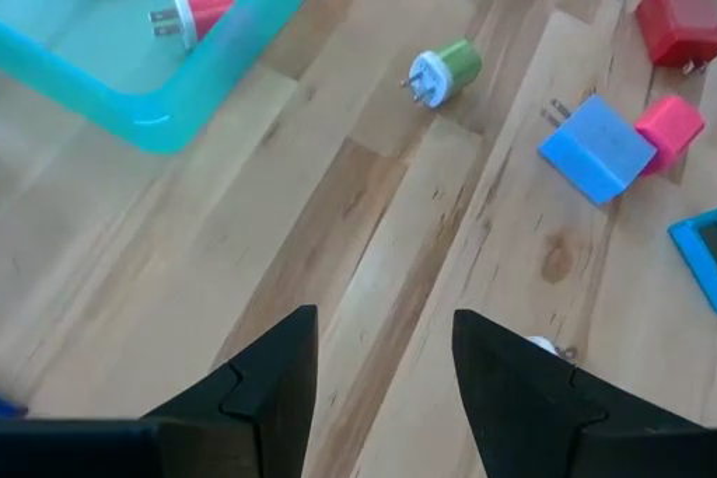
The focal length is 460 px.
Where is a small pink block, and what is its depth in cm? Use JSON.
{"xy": [670, 125], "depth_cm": 28.9}
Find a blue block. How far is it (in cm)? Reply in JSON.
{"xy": [595, 147], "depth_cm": 28.0}
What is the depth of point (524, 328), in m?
0.26
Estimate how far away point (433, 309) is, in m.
0.26
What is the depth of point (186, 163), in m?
0.26
